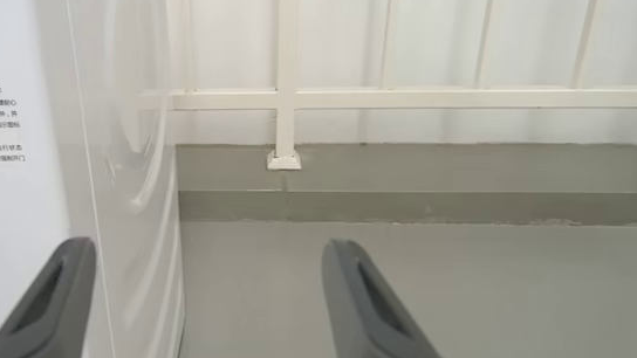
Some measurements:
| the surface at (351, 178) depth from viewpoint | 1.30 m |
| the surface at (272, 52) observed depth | 1.33 m |
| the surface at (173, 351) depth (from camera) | 0.76 m |
